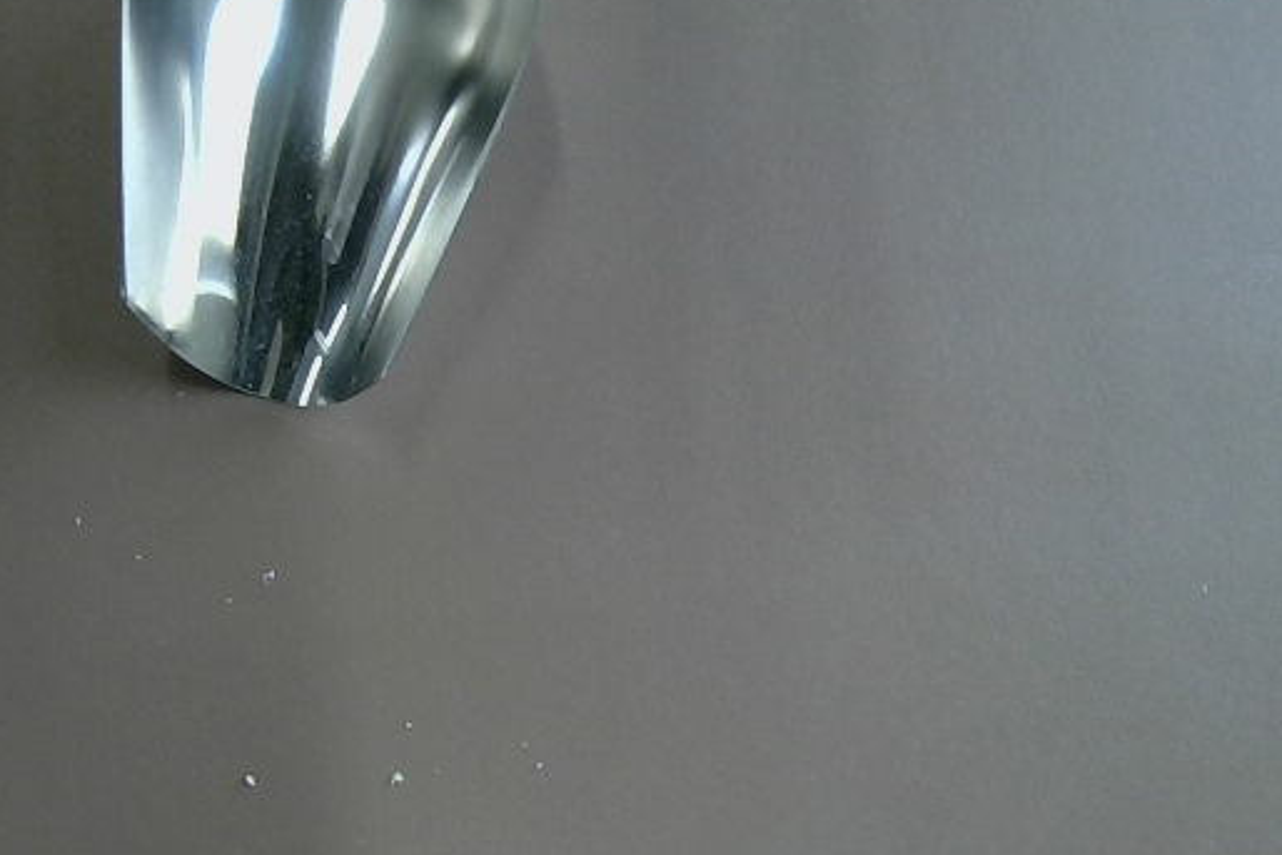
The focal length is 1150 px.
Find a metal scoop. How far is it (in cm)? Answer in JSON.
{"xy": [313, 105], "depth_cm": 28.4}
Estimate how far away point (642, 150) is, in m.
0.308
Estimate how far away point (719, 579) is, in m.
0.310
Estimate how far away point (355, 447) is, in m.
0.309
